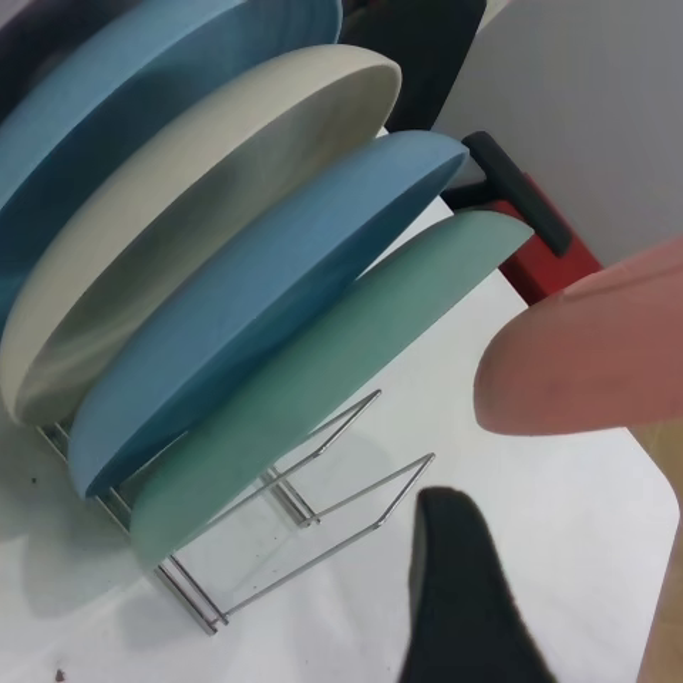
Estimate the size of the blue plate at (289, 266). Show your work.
True span ≈ 17.8 cm
Edges: (68, 461), (438, 135)
Span in pixels = sqrt((438 - 68)^2 + (461 - 135)^2) = 493 px
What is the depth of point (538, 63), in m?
1.77
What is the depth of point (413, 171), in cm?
29.2
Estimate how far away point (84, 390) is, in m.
0.40
